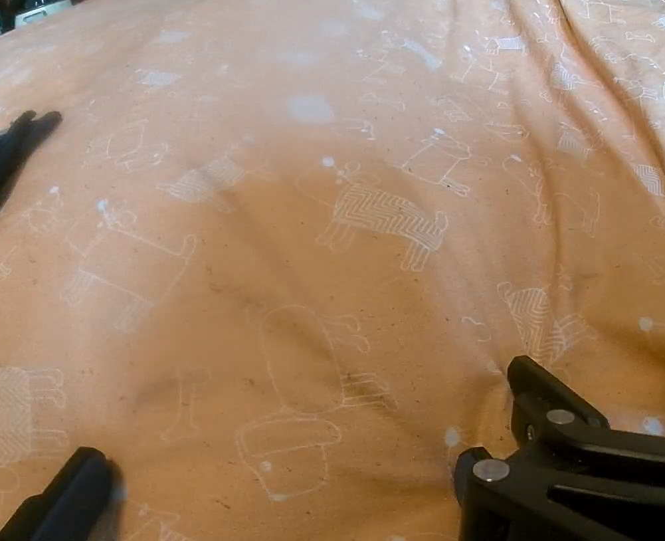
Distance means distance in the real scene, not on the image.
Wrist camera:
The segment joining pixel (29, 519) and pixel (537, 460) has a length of 5 inches.
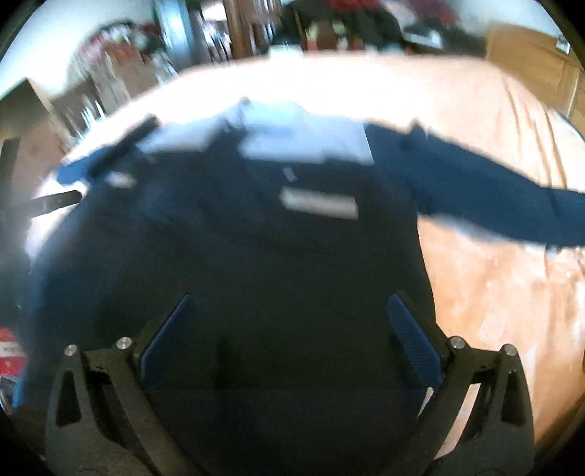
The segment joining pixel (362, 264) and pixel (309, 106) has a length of 15 inches.
